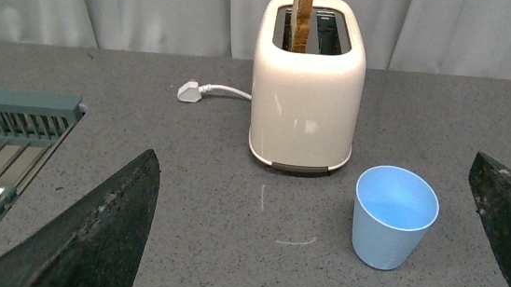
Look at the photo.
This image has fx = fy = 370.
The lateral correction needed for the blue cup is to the right.
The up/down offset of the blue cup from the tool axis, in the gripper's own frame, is 23.3 cm down.
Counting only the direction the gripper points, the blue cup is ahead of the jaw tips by 20.8 cm.
